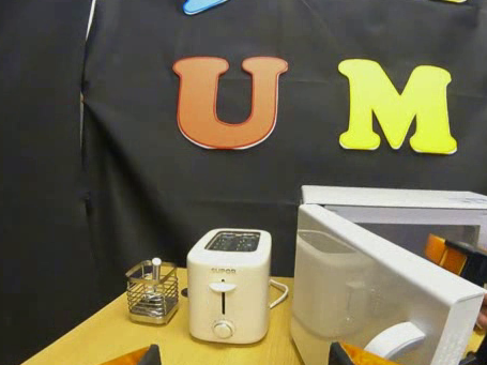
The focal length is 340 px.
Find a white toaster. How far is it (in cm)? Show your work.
Pixel: (229, 256)
Opposite edges: (187, 285), (268, 285)
Size in the image = 268 − 187 = 81 px
True size ≈ 11.6 cm
Depth = focal length × true size / size in the image = 340 × 11.6 / 81 = 48.7 cm
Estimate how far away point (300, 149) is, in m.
0.899
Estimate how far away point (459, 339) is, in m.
0.161
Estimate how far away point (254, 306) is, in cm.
47.6
